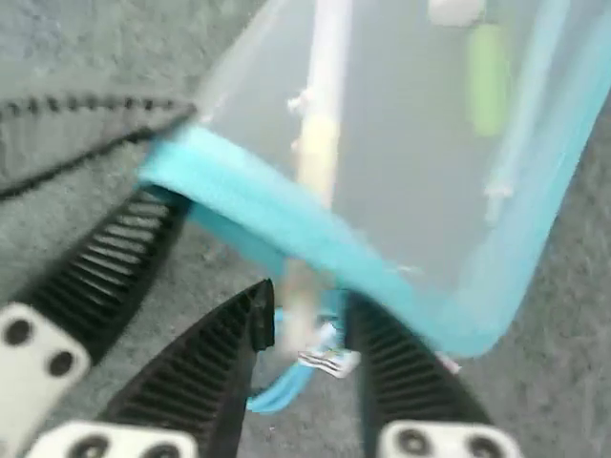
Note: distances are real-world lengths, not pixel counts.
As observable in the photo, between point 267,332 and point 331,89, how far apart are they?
0.127 m

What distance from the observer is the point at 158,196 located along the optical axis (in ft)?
0.466

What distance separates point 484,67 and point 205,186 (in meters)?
0.152

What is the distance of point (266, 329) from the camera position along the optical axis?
11.8 cm

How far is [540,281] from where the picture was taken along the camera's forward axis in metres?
0.230

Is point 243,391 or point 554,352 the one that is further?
point 554,352

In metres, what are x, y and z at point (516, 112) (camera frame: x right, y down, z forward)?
(0.099, -0.058, 0.212)

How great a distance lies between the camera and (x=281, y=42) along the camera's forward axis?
0.653 feet

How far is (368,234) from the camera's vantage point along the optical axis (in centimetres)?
21.7

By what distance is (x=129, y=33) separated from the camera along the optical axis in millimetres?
194

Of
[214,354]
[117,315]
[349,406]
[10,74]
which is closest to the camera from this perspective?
[214,354]

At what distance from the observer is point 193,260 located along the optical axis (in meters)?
0.216

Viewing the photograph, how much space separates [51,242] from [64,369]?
11.9cm

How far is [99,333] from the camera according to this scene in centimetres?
12.2

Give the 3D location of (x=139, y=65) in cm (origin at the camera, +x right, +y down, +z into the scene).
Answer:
(-7.9, -7.5, 19.6)

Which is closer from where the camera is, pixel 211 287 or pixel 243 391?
pixel 243 391

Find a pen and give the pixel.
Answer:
(320, 123)

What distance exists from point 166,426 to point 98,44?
181 mm
